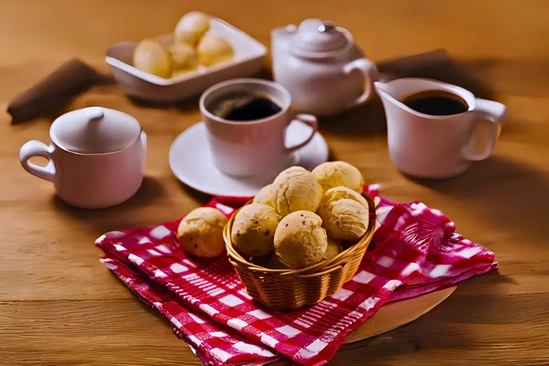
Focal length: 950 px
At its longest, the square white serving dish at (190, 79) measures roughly 164 mm.
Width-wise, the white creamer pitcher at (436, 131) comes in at 101 mm.
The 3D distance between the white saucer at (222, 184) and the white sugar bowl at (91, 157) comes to 128 mm.
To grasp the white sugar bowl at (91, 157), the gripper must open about 109 mm.
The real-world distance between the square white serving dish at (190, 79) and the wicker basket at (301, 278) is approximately 361 mm.
